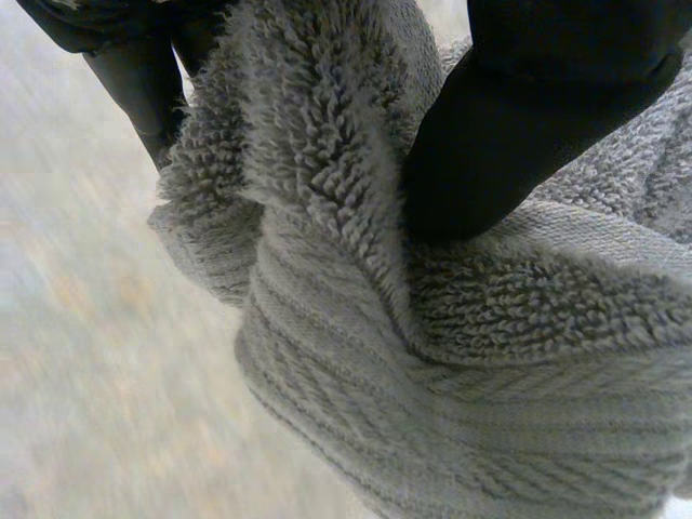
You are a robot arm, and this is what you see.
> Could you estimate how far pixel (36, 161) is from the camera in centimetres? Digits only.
46.6
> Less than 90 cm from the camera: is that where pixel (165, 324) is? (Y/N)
Y
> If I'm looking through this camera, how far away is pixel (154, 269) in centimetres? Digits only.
49.3
